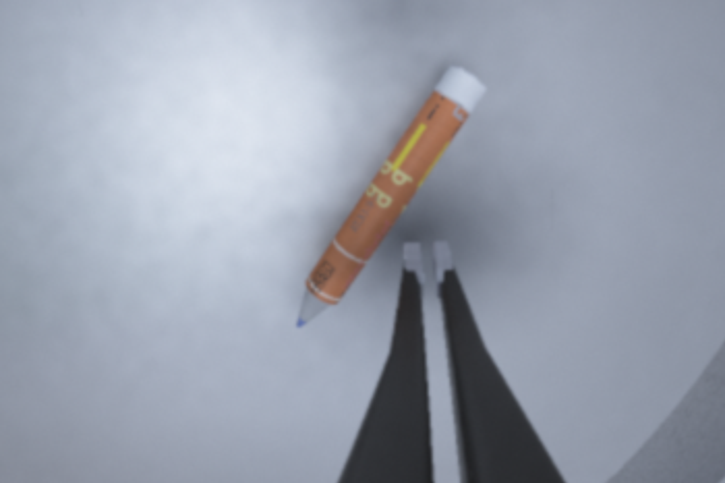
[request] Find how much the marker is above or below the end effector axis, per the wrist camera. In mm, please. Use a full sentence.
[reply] Measured in the wrist cam image, the marker's vertical distance from the end effector's aim line is 28 mm up.
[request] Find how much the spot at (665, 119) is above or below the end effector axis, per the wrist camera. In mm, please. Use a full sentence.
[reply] Measured in the wrist cam image, the spot at (665, 119)'s vertical distance from the end effector's aim line is 48 mm up.
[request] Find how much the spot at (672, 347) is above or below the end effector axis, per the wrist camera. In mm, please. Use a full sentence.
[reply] Measured in the wrist cam image, the spot at (672, 347)'s vertical distance from the end effector's aim line is 103 mm down.
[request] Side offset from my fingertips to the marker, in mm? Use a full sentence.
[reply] Lining my fingers up with the marker takes a sideways move of 14 mm to the left.
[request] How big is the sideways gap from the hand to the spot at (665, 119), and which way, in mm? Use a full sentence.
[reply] Measured left/right from the fingertips, the spot at (665, 119) sits 119 mm to the right.
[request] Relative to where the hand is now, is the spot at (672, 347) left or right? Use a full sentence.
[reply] The spot at (672, 347) is positioned to the gripper's right.
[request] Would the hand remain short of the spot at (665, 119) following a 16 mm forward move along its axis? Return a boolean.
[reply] True
